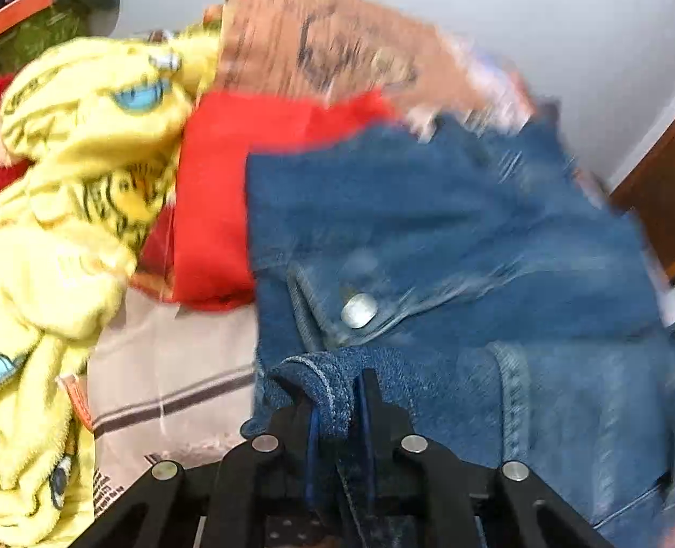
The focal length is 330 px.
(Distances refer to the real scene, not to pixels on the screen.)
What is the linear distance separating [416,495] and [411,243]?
16.7 centimetres

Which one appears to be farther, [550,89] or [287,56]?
[550,89]

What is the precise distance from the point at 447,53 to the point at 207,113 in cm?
49.0

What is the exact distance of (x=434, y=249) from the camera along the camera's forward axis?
0.682ft

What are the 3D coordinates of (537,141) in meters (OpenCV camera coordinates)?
(0.239, -0.165, 0.321)

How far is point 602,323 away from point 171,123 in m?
0.394

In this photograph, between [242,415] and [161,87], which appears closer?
[242,415]

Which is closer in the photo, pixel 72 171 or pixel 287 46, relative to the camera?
pixel 72 171

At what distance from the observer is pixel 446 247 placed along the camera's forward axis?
21.1 centimetres

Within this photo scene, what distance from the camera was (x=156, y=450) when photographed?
155 millimetres

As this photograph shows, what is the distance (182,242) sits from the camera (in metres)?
0.207

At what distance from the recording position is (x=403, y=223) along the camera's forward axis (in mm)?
218

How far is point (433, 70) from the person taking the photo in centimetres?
47.0

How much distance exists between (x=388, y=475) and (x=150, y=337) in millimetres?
195

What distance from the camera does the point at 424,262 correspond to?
201 millimetres

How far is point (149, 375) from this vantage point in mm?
178

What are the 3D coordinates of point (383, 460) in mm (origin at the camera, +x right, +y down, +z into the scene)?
(11, 45, 70)

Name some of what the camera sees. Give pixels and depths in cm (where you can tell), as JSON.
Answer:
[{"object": "denim jacket", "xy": [446, 252], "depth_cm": 20.9}, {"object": "yellow robe", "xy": [44, 252]}]
